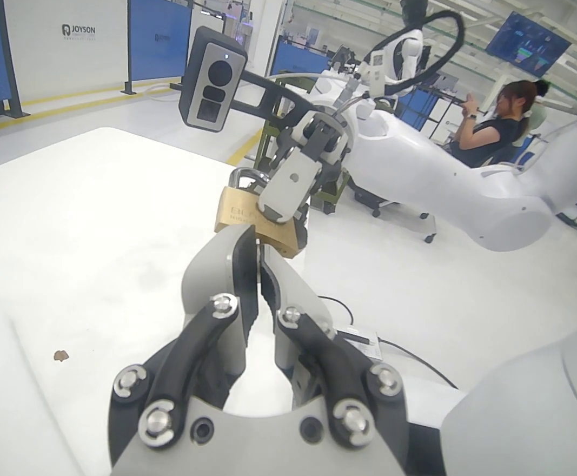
Operator: Which object has the greater depth, the padlock located at (239, 216) or the spot at pixel (293, 141)? Answer in JSON.
Robot: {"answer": "spot at pixel (293, 141)"}
Operator: Which is further off, the spot at pixel (322, 409) or the spot at pixel (303, 156)? Answer in JSON.
Robot: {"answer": "spot at pixel (303, 156)"}
Operator: The spot at pixel (322, 20) or the spot at pixel (506, 121), which one's closer? Answer in JSON.
Robot: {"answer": "spot at pixel (506, 121)"}
Operator: what is distance of the spot at pixel (46, 67) to the camera
Measure in metres. Answer in JSON.
Robot: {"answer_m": 1.825}
Operator: i need the depth for the spot at pixel (509, 117)
Measure in metres. Answer in JSON.
Robot: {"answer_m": 1.766}
Operator: Say how far the padlock located at (239, 216) is from the spot at pixel (322, 409). Measure in metres. Answer in JSON.
Robot: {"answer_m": 0.096}
